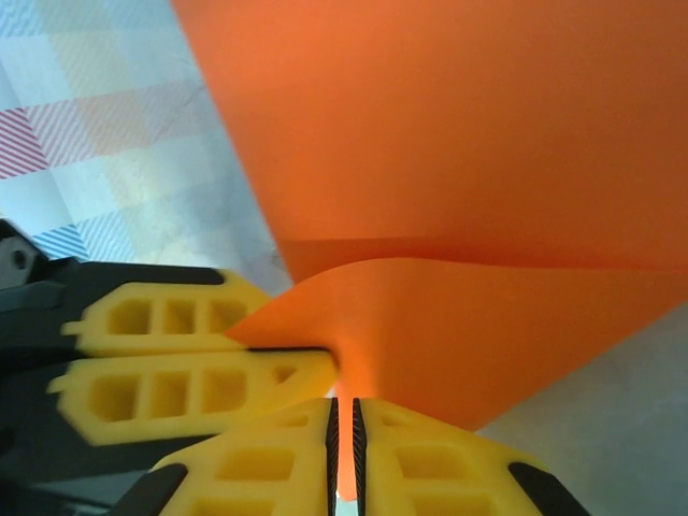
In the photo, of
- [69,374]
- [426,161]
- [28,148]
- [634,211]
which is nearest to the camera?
[634,211]

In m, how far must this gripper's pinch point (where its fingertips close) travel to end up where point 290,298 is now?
0.029

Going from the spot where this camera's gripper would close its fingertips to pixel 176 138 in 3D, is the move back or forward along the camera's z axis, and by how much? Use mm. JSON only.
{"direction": "forward", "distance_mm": 63}

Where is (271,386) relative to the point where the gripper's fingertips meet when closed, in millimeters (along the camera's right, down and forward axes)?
(-18, -5, 9)

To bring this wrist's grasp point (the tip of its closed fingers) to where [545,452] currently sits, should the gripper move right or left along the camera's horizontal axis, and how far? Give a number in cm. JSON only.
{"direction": "right", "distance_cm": 3.6}

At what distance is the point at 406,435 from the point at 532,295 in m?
0.031

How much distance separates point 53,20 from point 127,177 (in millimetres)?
96

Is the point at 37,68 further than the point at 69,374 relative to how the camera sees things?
Yes

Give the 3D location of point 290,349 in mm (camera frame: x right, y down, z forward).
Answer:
(-12, 23, 109)

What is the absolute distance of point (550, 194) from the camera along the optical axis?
5.6 cm

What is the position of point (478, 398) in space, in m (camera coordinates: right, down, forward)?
(0.025, 0.025, 0.076)

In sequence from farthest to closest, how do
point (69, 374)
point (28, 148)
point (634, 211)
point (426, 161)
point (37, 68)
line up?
point (28, 148) > point (37, 68) > point (69, 374) > point (426, 161) > point (634, 211)

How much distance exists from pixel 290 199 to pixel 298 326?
3.0 centimetres

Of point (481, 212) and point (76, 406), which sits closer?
point (481, 212)

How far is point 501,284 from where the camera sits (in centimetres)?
6.4

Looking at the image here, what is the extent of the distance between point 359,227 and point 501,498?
0.054m

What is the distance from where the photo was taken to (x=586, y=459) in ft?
0.225

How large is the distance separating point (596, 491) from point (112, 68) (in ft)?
0.722

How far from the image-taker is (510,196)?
0.200 feet

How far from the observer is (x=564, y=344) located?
2.46 inches

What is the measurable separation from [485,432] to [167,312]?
0.264 feet

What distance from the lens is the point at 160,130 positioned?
0.166m

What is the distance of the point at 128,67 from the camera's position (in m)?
0.167

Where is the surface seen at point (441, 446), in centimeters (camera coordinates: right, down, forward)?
(1.7, 3.1, 6.9)

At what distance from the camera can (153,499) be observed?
5.5 centimetres

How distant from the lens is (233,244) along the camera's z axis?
15.3 cm

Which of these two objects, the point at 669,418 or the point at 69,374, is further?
the point at 69,374
